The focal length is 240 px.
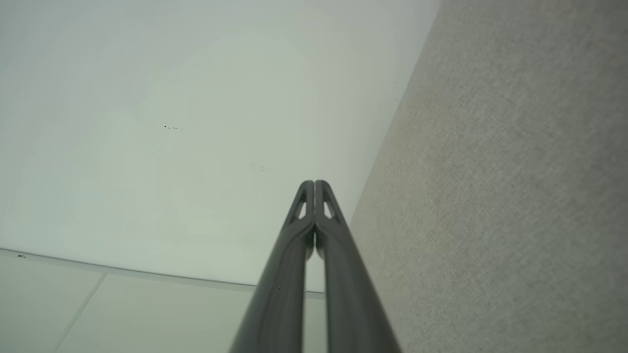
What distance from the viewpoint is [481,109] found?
188mm

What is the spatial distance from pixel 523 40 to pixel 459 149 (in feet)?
0.28

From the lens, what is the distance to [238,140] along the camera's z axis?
0.60m

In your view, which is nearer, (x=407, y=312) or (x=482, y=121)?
(x=482, y=121)

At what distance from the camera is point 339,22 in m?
0.49

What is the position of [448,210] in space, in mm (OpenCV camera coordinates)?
(117, 32, 208)

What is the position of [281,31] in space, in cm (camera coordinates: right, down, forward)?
(-6.8, -30.3, 50.8)

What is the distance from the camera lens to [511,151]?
156mm

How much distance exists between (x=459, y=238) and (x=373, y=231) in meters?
0.21

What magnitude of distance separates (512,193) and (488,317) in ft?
0.28

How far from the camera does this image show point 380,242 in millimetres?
353

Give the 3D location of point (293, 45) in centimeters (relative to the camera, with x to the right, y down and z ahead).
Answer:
(-4.3, -27.9, 52.1)

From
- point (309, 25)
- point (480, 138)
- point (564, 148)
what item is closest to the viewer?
point (564, 148)

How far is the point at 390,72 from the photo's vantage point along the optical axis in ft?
1.77

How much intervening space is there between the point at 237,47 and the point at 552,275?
586 millimetres

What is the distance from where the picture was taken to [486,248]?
0.16 m

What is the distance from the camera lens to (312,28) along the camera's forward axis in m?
0.50

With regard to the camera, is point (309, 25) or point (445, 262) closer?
point (445, 262)

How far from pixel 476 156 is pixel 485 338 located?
128 mm

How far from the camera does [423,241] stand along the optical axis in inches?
9.41

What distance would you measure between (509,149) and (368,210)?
300mm

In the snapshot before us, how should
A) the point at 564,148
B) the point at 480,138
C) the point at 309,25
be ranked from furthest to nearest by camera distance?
the point at 309,25 > the point at 480,138 > the point at 564,148

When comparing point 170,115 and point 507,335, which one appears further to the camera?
point 170,115
